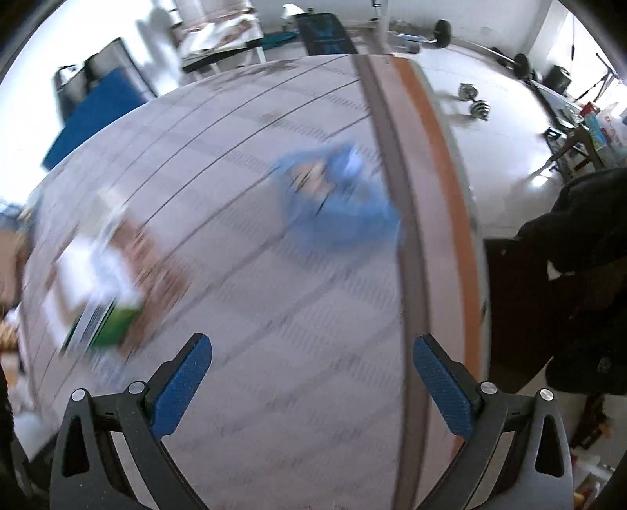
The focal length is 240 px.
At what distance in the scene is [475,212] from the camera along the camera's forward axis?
0.195 m

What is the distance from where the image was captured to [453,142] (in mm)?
206

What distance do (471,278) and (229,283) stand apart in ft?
0.710

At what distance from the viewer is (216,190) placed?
22.4cm

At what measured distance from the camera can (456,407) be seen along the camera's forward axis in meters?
0.062

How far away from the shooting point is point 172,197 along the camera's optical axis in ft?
0.755

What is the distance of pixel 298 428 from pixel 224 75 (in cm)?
45.0

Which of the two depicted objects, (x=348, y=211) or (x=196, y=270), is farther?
(x=196, y=270)

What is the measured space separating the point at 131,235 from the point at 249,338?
0.193 meters

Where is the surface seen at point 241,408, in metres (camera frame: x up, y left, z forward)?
(-0.128, 0.061, 0.186)

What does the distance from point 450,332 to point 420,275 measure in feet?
0.186

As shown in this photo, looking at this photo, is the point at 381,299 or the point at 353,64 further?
the point at 353,64

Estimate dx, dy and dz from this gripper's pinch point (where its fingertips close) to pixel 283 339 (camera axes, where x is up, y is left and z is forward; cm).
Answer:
(-2.3, 2.3, 6.4)

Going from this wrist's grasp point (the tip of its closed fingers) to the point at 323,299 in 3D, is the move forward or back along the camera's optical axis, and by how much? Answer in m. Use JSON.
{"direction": "forward", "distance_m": 0.066}

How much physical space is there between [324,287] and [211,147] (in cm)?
19.9

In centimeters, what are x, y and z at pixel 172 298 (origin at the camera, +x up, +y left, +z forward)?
(-3.1, 13.5, 21.1)

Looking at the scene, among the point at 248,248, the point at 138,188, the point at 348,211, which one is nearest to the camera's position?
the point at 348,211

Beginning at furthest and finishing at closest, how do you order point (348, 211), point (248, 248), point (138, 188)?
point (138, 188), point (248, 248), point (348, 211)

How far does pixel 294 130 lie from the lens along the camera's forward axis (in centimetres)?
22.5

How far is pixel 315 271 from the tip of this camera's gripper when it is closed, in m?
0.077

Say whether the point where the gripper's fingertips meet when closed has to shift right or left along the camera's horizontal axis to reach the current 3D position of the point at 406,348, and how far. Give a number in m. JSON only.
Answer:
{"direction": "right", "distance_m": 0.078}

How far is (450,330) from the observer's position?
177 mm

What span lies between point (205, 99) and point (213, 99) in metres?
0.015

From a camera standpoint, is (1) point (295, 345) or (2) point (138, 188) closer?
(1) point (295, 345)

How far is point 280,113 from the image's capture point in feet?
0.761

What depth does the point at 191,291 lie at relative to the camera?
20.9 cm

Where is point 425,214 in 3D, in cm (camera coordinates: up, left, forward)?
(4.6, -10.3, 19.5)
